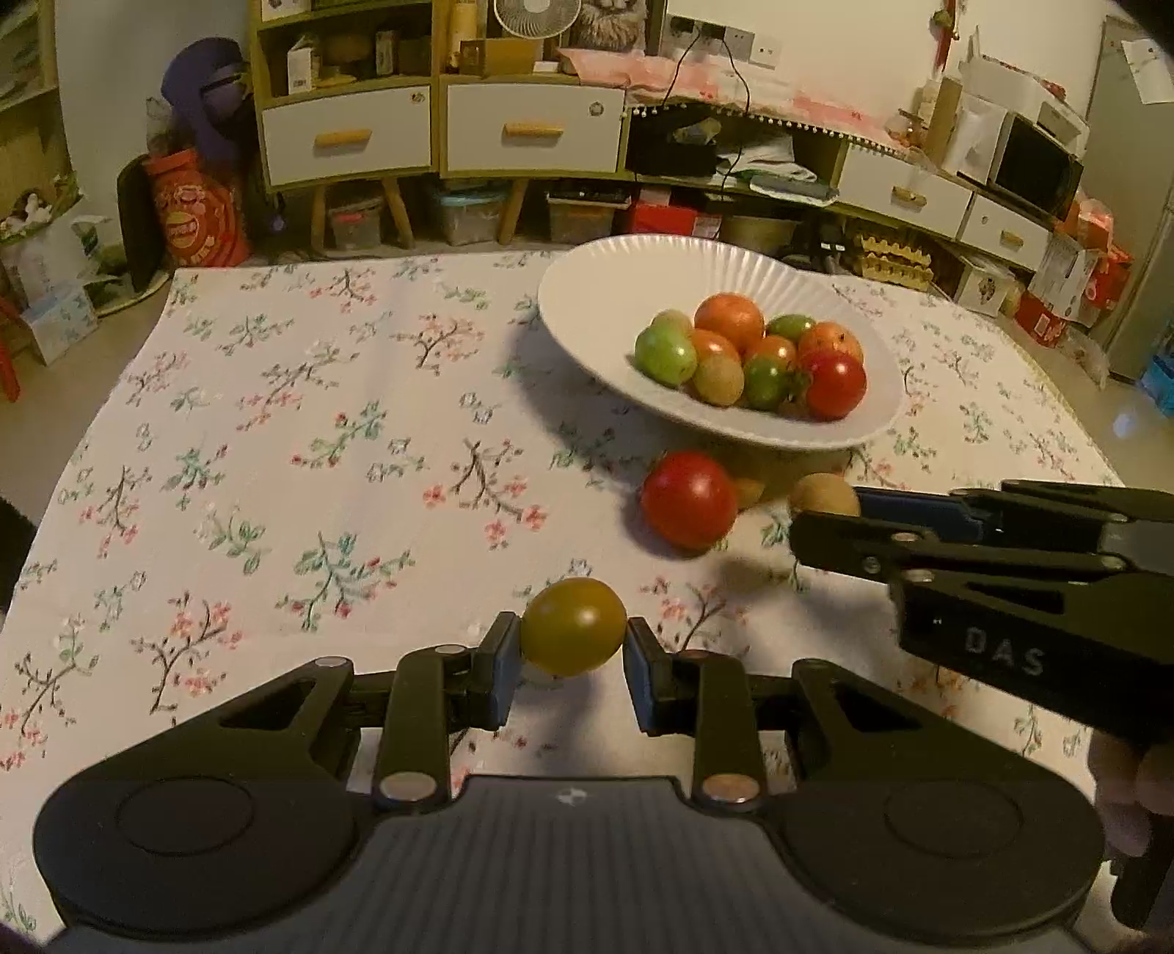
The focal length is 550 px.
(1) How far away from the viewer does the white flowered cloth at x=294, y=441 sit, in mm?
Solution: 244 mm
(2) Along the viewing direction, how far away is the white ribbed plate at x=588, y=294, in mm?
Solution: 296 mm
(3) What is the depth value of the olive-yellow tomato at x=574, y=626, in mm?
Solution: 142 mm
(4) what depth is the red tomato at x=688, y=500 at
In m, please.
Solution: 0.207 m
